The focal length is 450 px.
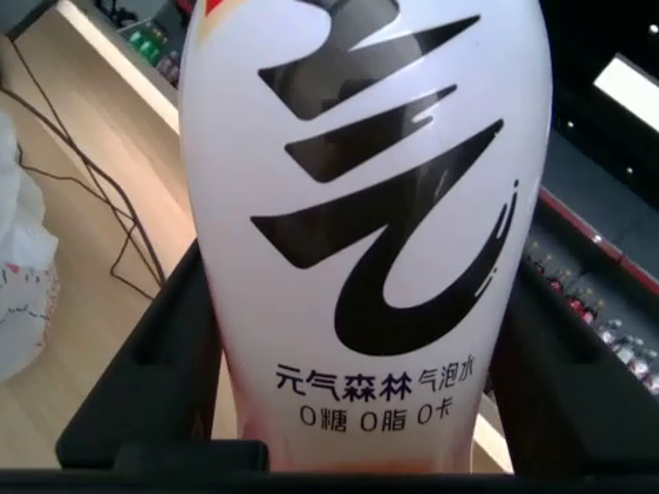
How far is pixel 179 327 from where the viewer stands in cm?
8.8

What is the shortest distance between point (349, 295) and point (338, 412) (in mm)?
25

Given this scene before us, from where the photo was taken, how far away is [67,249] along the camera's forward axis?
0.457m

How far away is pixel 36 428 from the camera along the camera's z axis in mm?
270

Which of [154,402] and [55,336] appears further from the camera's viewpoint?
[55,336]

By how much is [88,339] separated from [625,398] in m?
0.397

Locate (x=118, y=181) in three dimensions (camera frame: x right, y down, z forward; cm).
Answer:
(-29.4, -9.1, 61.7)

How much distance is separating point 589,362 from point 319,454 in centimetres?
5.3

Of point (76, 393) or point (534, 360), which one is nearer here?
point (534, 360)

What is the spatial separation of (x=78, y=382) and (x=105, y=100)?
0.456 m

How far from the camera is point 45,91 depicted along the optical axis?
656 millimetres

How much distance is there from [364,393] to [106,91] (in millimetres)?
690

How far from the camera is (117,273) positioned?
1.635ft

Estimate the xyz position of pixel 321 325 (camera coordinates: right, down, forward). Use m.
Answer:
(-0.001, 0.013, 0.074)

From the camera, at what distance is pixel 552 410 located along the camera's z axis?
2.94 inches

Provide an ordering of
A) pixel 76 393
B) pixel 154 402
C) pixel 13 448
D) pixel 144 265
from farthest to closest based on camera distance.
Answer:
pixel 144 265, pixel 76 393, pixel 13 448, pixel 154 402

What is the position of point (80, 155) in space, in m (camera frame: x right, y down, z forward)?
(-0.352, -0.129, 0.621)

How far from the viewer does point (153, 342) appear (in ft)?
0.276

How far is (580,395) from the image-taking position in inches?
2.90

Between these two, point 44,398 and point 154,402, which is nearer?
point 154,402

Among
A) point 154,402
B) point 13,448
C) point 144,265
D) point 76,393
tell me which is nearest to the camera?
point 154,402

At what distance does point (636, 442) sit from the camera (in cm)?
6.6
